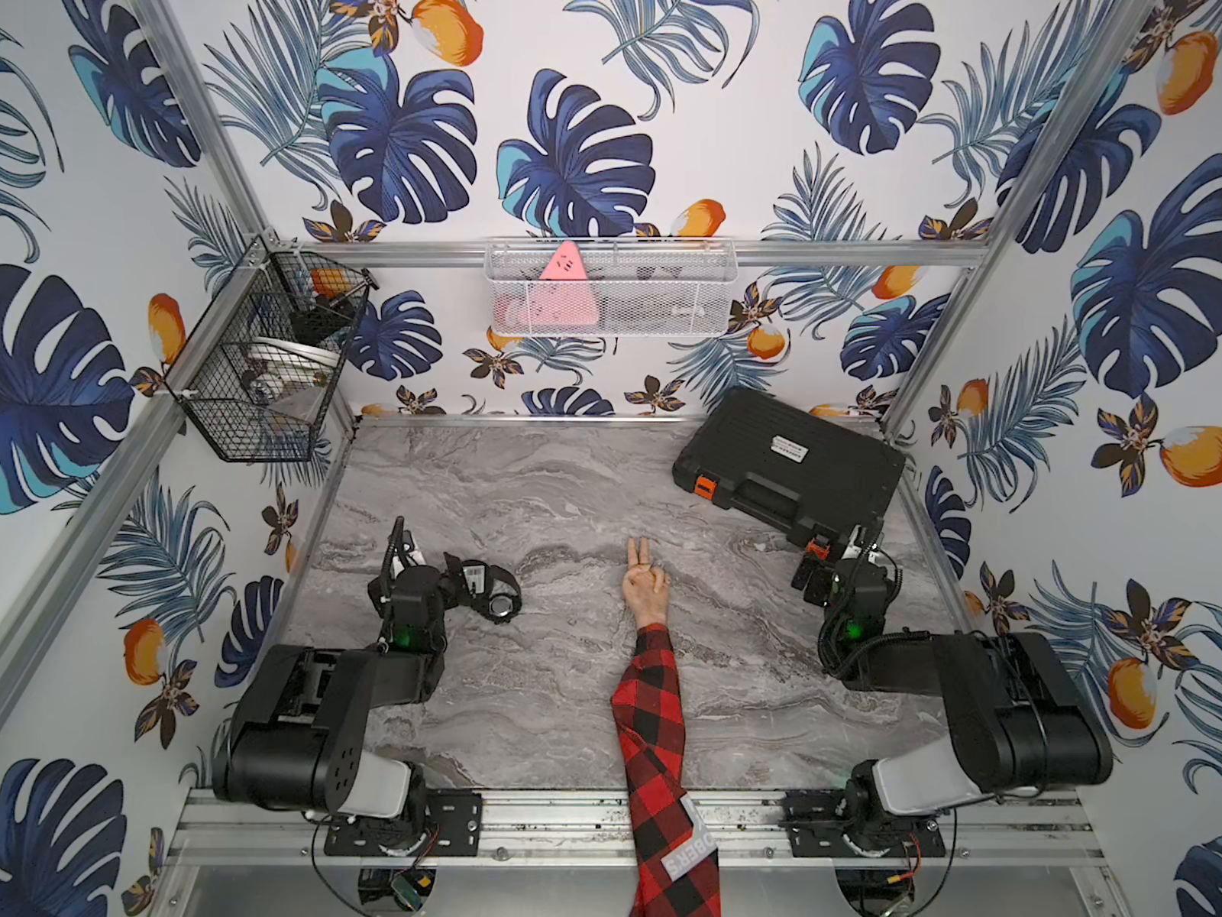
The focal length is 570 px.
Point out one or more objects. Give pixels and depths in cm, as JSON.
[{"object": "black plastic tool case", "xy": [819, 480], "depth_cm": 105.9}, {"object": "pink triangle item", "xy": [564, 288], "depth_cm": 93.8}, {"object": "black wire basket", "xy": [253, 379], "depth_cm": 85.4}]
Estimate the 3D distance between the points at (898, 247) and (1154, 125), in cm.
32.3
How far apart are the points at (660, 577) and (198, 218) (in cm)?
87.2
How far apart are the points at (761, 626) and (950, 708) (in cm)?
44.6
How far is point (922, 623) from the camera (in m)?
0.94
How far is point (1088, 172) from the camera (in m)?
0.78
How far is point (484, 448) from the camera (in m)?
1.20
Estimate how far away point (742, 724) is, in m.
0.85
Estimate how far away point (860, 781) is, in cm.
68.9
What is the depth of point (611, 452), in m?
1.19
